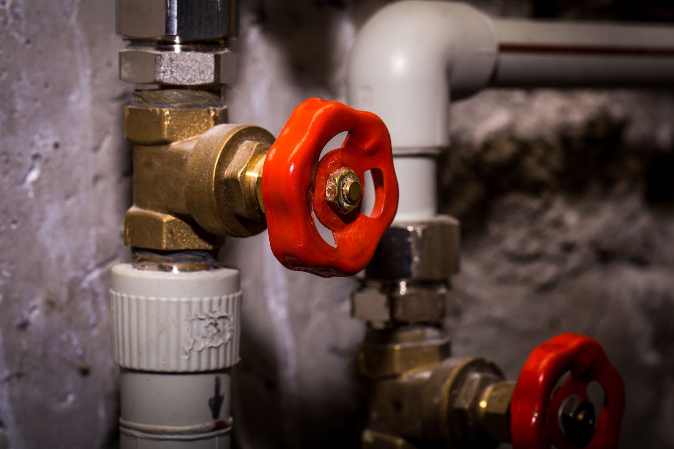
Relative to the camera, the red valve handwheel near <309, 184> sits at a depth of 0.315 metres.
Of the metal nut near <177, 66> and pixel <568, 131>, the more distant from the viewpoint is pixel <568, 131>.
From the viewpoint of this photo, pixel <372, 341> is 0.433 metres away.
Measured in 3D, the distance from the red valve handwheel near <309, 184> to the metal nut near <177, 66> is 0.081 metres.
